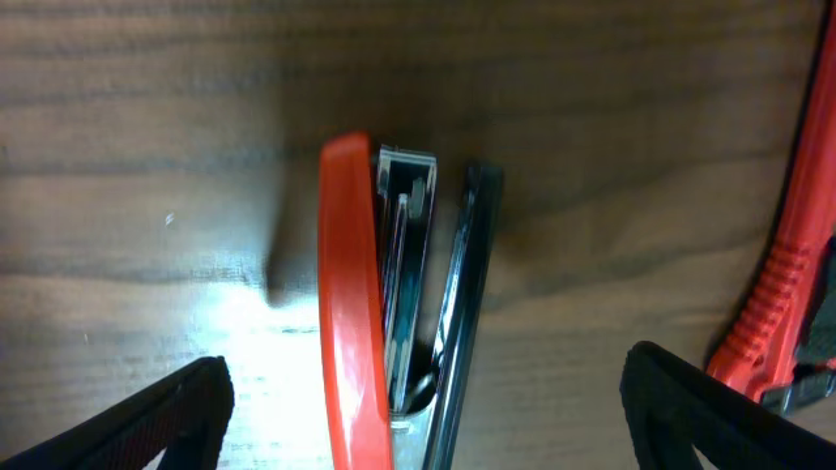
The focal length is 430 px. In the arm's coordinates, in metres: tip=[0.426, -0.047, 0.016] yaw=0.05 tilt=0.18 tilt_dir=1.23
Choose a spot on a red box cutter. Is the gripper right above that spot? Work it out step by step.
Red box cutter: pixel (773, 360)
Going straight down, the gripper lands at: (410, 362)
Gap right in the image ≈ 0.104 m
Gap up in the image ≈ -0.007 m
Image right, in the arm's axes = (cos(yaw), sin(yaw)) = (cos(0.05), sin(0.05)) = (0.999, 0.050)
Image up, in the arm's axes = (-sin(yaw), cos(yaw)) = (-0.050, 0.999)
Move = gap right · image right + gap up · image up = 0.104 · (0.999, 0.050) + (-0.007) · (-0.050, 0.999) = (0.104, -0.002) m
Goal = tip + move = (0.426, -0.047) + (0.104, -0.002) = (0.530, -0.049) m
Distance to move = √(0.104² + (-0.002)²) = 0.104 m
Lined up (within 0.02 m)? 0.104 ≥ 0.02, so no
